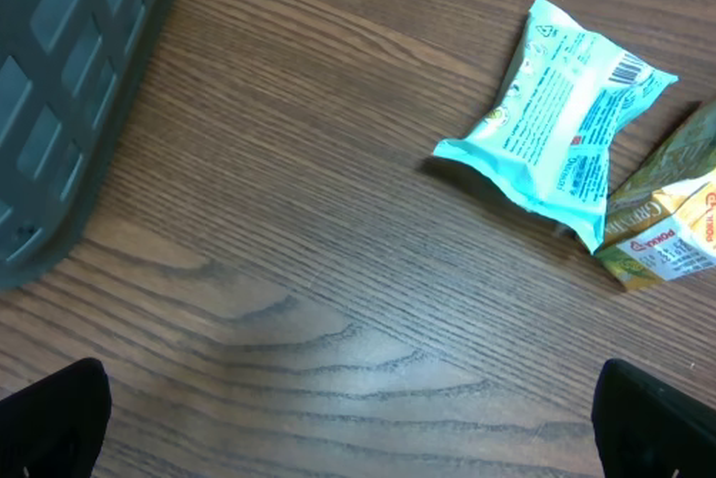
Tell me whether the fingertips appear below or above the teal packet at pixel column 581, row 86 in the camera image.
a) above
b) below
b) below
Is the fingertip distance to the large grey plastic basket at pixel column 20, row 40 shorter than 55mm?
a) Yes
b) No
b) No
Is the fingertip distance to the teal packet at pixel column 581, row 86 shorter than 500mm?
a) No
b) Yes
b) Yes
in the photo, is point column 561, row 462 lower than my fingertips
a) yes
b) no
a) yes
